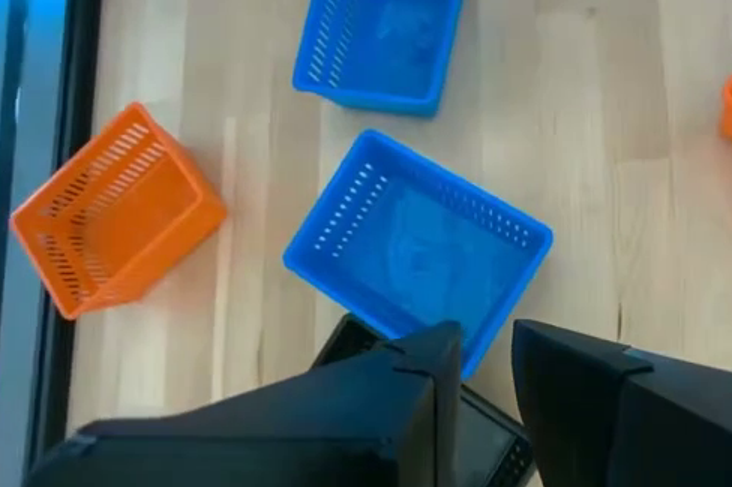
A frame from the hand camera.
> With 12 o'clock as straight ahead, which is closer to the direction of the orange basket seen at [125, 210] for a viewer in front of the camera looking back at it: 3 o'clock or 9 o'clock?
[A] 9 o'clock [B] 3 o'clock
[B]
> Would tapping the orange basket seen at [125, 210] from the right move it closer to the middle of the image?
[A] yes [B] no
[B]
